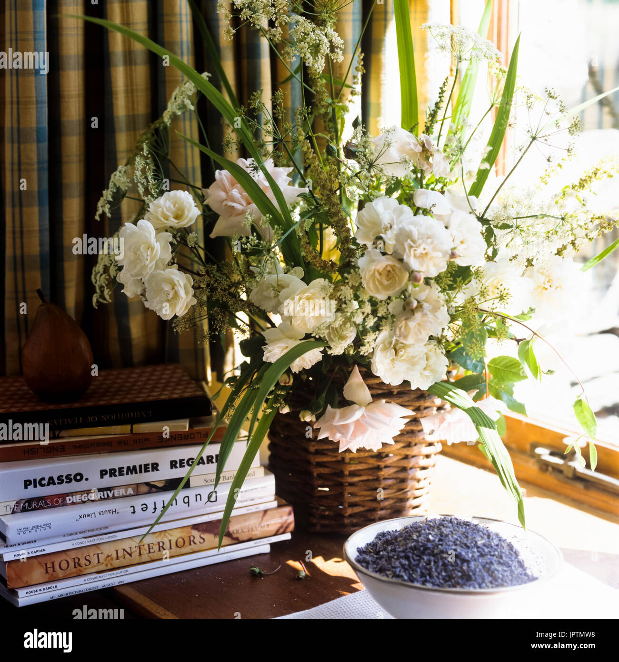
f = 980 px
**Question:** I'm curious how wide the wicker basket at pixel (351,473) is. Round it.
**Answer:** 17 cm

**Question:** I'm curious how wide the wooden pear ornament at pixel (56,356) is. Round it.
**Answer:** 7 cm

**Question:** Roughly how long would you say the white book spine at pixel (142,567) is? Round it.
**Answer:** 27 cm

